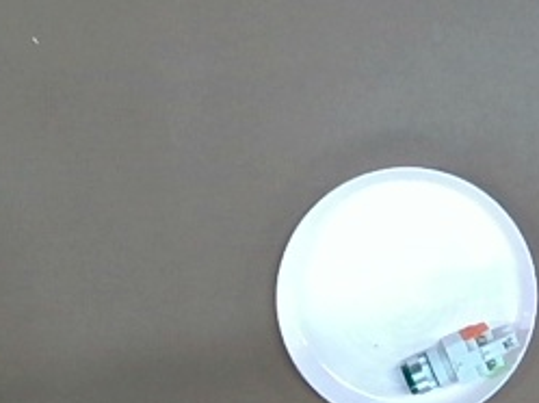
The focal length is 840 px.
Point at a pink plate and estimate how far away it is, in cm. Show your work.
Pixel: (395, 274)
Endpoints: (275, 297), (537, 297)
Size in the image = 537 - 275 = 262 px
Real size ≈ 18.6 cm
Distance = focal length · real size / size in the image = 840 · 18.6 / 262 = 59.6 cm
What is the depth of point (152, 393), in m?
0.616
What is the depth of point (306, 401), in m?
0.618
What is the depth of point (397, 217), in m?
0.595
